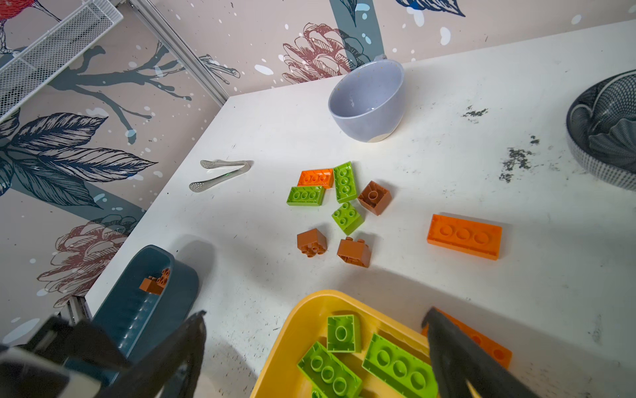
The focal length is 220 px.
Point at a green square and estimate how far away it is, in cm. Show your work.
Location: (343, 325)
Edges: (327, 333), (360, 333)
Size in the image = 360 - 327 = 33 px
Actual size ~ 3.6 cm
Distance = focal length * actual size / size in the image = 220 * 3.6 / 33 = 24.0 cm
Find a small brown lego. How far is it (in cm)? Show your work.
Location: (354, 252)
Edges: (338, 247), (370, 255)
Size in the image = sqrt((370 - 338)**2 + (255 - 247)**2) = 33 px
Actual size ~ 4.0 cm
Distance = focal length * actual size / size in the image = 220 * 4.0 / 33 = 26.7 cm
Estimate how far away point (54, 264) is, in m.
0.59
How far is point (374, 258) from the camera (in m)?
0.28
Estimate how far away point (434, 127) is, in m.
0.34
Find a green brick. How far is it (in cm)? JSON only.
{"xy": [405, 372], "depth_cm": 20.3}
